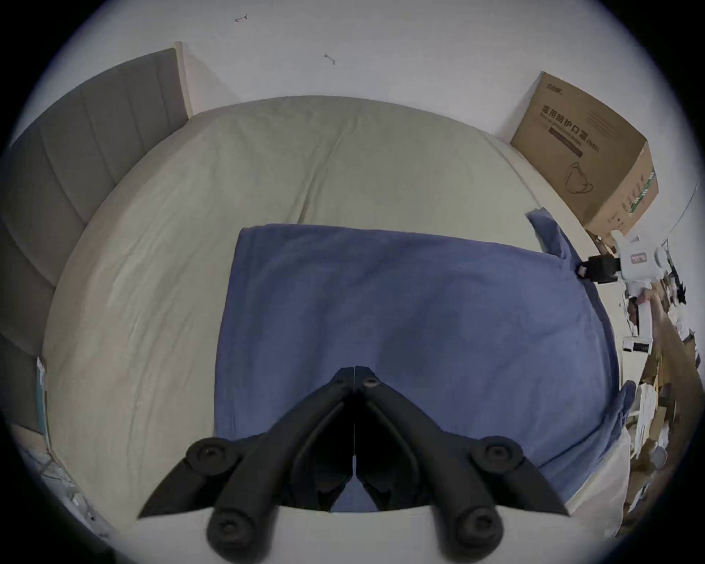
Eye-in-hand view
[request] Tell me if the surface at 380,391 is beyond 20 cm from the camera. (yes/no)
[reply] No
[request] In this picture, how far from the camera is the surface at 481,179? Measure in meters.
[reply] 0.344 m
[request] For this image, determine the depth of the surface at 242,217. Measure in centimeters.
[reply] 21.2 cm
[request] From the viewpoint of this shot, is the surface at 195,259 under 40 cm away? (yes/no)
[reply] Yes
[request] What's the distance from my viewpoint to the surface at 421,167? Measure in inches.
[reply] 12.4 in
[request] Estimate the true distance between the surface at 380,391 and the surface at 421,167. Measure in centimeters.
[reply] 35.7 cm
